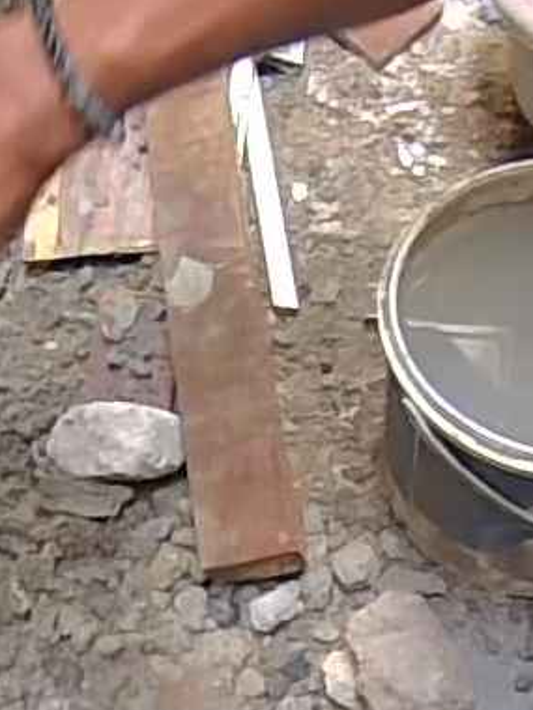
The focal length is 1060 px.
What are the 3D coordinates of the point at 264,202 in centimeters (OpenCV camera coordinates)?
(-0.1, -10.7, 76.4)

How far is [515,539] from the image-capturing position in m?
0.55

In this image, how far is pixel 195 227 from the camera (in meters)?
0.70

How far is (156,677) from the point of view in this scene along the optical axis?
613mm

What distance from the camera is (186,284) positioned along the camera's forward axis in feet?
2.23

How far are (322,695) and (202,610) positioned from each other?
8.7 cm

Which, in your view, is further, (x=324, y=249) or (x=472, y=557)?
(x=324, y=249)

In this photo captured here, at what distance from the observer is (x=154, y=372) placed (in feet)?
2.30

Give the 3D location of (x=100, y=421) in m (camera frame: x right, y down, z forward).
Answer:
(-0.100, 0.040, 0.636)

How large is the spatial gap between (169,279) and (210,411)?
0.333ft

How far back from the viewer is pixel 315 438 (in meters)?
0.69

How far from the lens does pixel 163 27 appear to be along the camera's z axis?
0.39 m

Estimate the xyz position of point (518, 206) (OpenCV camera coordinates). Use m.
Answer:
(0.136, -0.080, 0.575)

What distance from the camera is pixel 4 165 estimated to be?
0.40 m

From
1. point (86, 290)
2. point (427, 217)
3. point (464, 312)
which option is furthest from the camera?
point (86, 290)

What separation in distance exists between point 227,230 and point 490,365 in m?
0.20

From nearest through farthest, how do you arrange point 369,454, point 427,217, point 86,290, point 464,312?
1. point 427,217
2. point 464,312
3. point 369,454
4. point 86,290

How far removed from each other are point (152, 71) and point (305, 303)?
0.36m

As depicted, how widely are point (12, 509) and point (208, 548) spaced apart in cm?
12.9

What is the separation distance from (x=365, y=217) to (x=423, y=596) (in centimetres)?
27.8

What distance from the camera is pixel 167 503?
2.183 feet

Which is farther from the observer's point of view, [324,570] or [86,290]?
[86,290]

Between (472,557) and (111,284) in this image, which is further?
(111,284)
